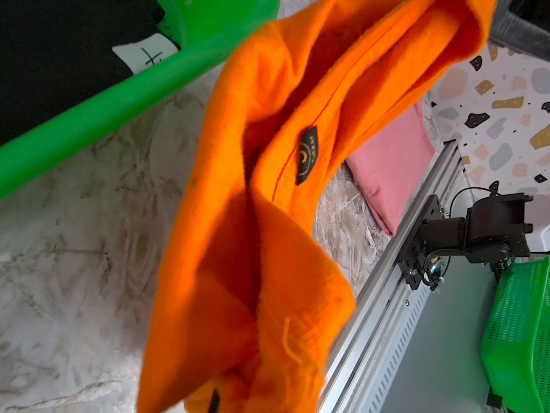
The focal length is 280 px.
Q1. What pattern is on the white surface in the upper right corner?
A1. It has a terrazzo-like pattern of scattered irregular patches in colours such as tan, pink and grey.

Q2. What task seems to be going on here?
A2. Clothes or pieces of fabric seem to be getting handled and sorted or folded.

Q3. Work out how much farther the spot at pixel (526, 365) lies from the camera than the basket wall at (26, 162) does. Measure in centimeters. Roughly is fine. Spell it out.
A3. forty-nine centimetres

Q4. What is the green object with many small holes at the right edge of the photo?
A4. It is a green plastic basket.

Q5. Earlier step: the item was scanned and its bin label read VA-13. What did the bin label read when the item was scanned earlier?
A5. The bin label read VA-13.

